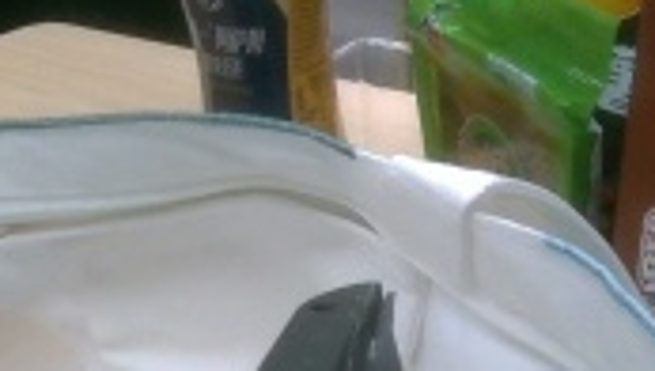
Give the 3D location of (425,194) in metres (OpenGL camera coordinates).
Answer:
(0.020, -0.002, -0.169)

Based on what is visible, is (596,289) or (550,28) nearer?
(596,289)

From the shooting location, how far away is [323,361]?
8.3 centimetres

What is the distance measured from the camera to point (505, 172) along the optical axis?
0.923 feet

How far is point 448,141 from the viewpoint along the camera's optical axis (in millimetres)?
318

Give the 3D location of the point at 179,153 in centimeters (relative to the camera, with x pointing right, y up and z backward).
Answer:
(-3.5, 0.7, -21.5)

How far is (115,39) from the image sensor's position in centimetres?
71.7

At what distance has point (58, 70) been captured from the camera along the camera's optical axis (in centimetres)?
66.4

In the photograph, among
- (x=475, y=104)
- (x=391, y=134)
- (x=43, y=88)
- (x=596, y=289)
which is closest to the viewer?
(x=596, y=289)

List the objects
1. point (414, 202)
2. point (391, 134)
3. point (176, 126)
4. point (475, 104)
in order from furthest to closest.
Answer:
point (391, 134) > point (475, 104) > point (176, 126) > point (414, 202)

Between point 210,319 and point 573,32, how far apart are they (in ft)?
0.486

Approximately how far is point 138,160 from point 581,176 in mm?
122

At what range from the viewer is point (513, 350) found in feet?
0.568

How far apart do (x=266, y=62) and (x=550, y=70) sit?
114mm

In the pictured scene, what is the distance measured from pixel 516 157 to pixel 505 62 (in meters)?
0.031

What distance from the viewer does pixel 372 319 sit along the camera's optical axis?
3.75 inches

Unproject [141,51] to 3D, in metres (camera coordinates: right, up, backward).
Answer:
(-0.138, 0.101, -0.693)

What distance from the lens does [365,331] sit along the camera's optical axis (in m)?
0.092

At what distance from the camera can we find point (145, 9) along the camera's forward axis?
1630 millimetres

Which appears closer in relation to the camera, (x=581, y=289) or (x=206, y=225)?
(x=581, y=289)

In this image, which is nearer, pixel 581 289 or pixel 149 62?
pixel 581 289

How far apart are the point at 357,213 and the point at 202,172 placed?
43mm

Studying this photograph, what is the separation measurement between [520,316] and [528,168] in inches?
4.05
